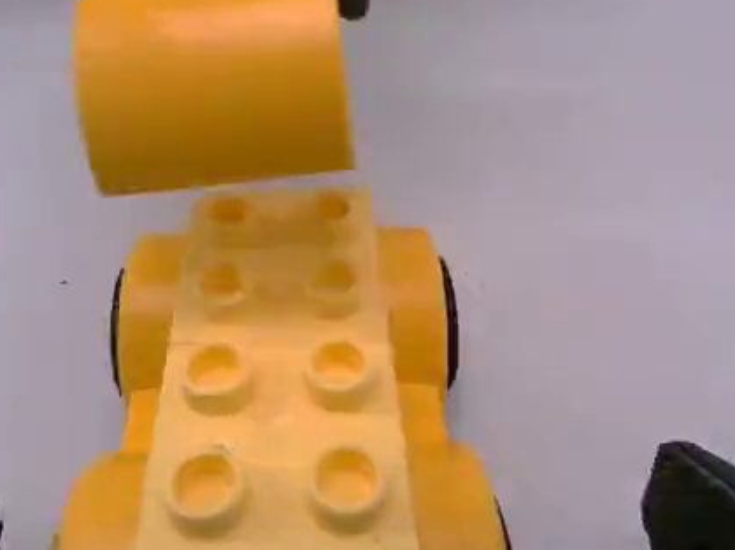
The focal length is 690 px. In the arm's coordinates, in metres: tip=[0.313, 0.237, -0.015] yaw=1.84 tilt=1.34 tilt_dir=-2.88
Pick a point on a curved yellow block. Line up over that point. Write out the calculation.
Curved yellow block: pixel (207, 55)
Spot straight below the gripper: (322, 485)
Offset right in the picture ≈ -0.012 m
Offset up in the picture ≈ 0.020 m
Picture right, in the arm's axes = (cos(yaw), sin(yaw)) = (cos(1.84), sin(1.84)) = (-0.266, 0.964)
Picture up, in the arm's axes = (-sin(yaw), cos(yaw)) = (-0.964, -0.266)
Move = offset right · picture right + offset up · picture up = -0.012 · (-0.266, 0.964) + 0.020 · (-0.964, -0.266) = (-0.016, -0.017) m
New position = tip + move = (0.313, 0.237) + (-0.016, -0.017) = (0.297, 0.220) m
Distance to move = √((-0.016)² + (-0.017)²) = 0.023 m
Lined up to begin with (within 0.02 m)? 0.023 ≥ 0.02, so no
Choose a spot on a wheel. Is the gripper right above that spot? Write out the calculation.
Wheel: pixel (114, 314)
Spot straight below the gripper: (322, 485)
Offset right in the picture ≈ -0.038 m
Offset up in the picture ≈ 0.036 m
Picture right, in the arm's axes = (cos(yaw), sin(yaw)) = (cos(1.84), sin(1.84)) = (-0.266, 0.964)
Picture up, in the arm's axes = (-sin(yaw), cos(yaw)) = (-0.964, -0.266)
Move = offset right · picture right + offset up · picture up = -0.038 · (-0.266, 0.964) + 0.036 · (-0.964, -0.266) = (-0.025, -0.046) m
New position = tip + move = (0.313, 0.237) + (-0.025, -0.046) = (0.288, 0.191) m
Distance to move = √((-0.025)² + (-0.046)²) = 0.052 m
Lined up (within 0.02 m)? 0.052 ≥ 0.02, so no
